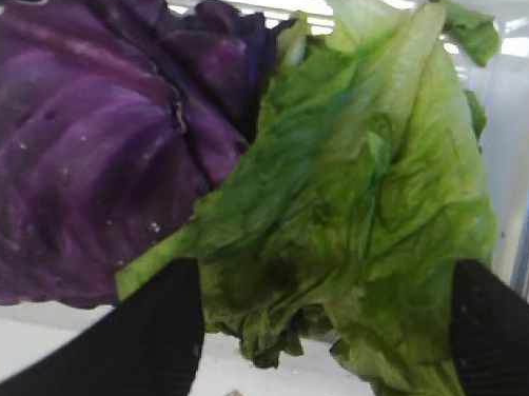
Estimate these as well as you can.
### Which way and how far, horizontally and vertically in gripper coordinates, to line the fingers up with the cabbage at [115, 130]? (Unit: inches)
2.2 inches left / 1.2 inches up

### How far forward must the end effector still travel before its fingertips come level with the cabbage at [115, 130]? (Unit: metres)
approximately 0.030 metres

